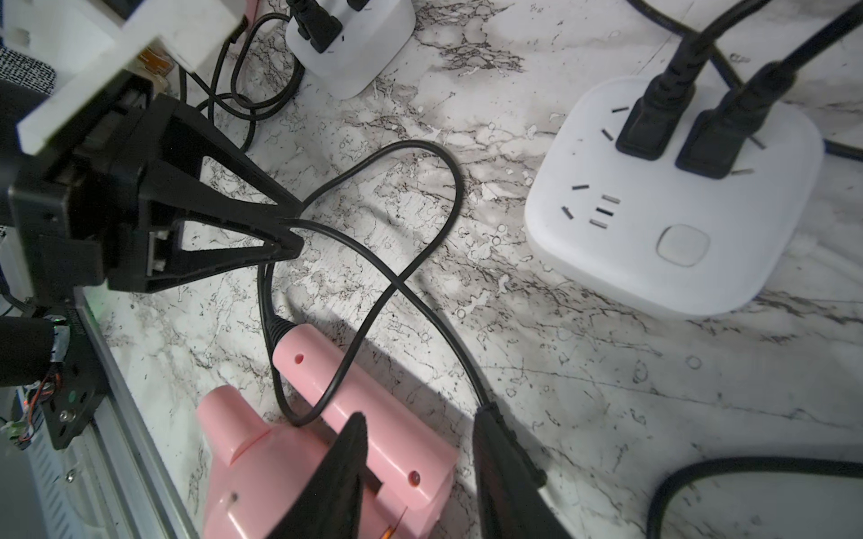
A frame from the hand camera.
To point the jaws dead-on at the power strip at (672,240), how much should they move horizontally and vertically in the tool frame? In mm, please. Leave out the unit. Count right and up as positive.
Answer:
(+108, +37)
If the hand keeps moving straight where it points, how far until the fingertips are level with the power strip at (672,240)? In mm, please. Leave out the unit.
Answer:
59
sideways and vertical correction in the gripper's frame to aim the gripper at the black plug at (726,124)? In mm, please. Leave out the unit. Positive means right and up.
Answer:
(+116, +80)
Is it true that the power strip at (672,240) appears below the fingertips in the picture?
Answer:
no
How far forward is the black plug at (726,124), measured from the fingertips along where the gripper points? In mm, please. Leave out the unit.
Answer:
63
